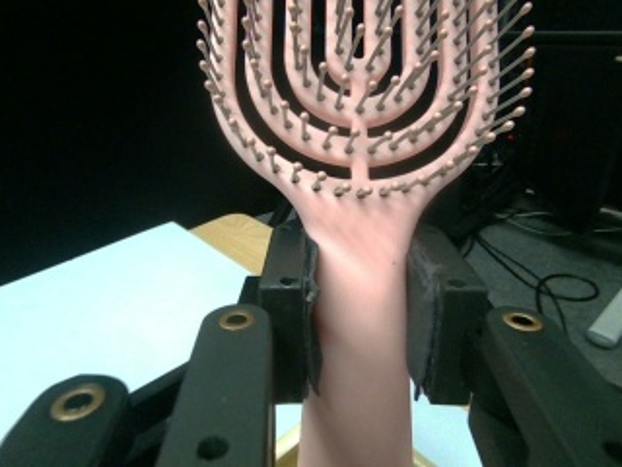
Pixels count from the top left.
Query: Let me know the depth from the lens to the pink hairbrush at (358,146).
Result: about 85 millimetres
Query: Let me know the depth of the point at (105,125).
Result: about 659 millimetres
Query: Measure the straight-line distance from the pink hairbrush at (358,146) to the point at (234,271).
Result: about 364 millimetres
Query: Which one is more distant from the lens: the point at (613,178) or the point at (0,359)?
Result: the point at (613,178)
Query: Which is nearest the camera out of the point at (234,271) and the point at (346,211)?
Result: the point at (346,211)
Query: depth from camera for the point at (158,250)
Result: about 478 millimetres
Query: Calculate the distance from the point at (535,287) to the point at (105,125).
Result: about 1368 millimetres
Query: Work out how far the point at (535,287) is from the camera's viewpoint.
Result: about 1422 millimetres
